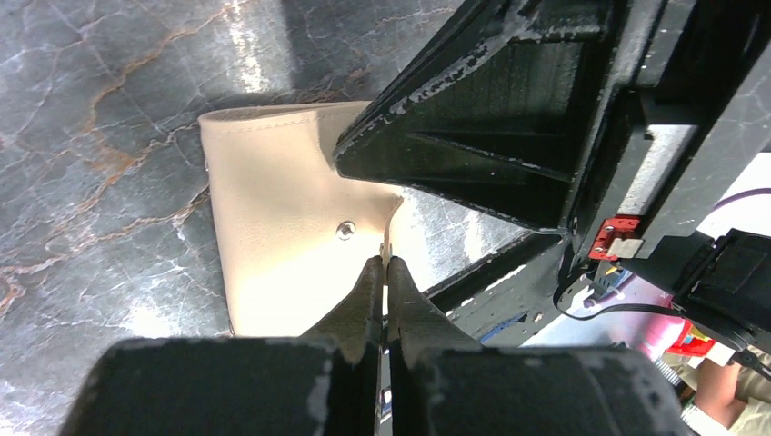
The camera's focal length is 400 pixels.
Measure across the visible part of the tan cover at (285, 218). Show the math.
Actual size ≈ 8.2 cm
Opposite edges: (215, 229), (400, 201)
Apparent size = √((400 - 215)² + (229 - 201)²) = 187 px
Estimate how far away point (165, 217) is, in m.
0.137
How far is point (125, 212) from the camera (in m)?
0.129
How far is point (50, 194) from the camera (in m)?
0.115
